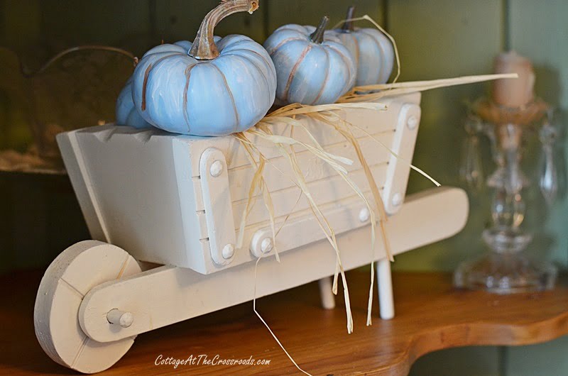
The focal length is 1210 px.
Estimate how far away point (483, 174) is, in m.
1.341
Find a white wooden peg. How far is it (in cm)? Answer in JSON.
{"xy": [385, 289], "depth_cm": 115.3}
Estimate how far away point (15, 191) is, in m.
1.319
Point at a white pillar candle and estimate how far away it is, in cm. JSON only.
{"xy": [516, 86], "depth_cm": 124.4}
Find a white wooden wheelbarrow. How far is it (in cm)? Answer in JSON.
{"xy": [204, 225], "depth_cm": 95.6}
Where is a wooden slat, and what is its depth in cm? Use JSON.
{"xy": [307, 164], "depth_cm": 102.5}
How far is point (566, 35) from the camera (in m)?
1.292
